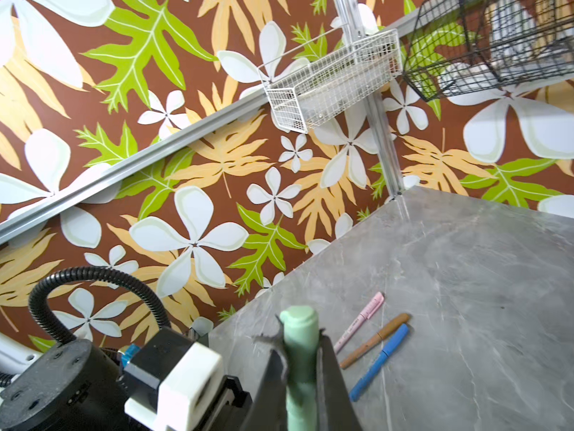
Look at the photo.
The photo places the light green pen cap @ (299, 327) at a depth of 8 centimeters.
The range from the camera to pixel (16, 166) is 47 centimeters.
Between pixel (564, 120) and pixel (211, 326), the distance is 84 centimeters.
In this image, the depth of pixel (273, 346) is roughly 9 centimeters.
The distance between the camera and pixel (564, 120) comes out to 36 centimeters.
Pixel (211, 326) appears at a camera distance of 69 centimeters.
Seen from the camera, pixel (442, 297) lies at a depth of 40 centimeters.
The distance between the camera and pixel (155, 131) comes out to 53 centimeters.
